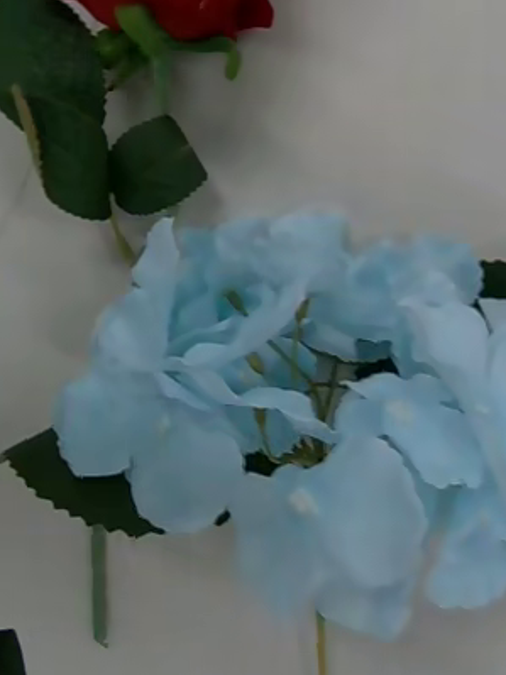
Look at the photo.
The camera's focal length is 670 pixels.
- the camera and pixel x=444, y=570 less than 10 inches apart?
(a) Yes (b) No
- (a)
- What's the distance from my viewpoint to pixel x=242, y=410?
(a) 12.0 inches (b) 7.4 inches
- (b)
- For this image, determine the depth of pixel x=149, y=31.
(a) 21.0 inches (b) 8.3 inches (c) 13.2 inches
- (b)
